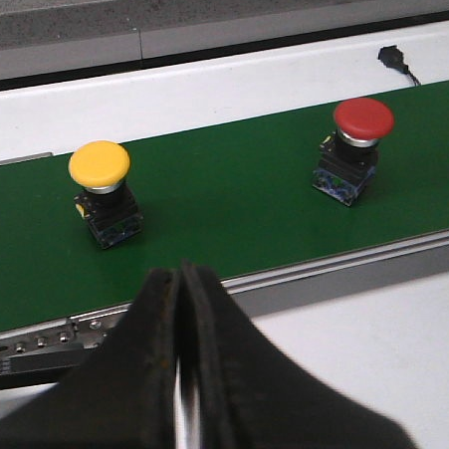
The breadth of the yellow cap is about 3.8 centimeters.
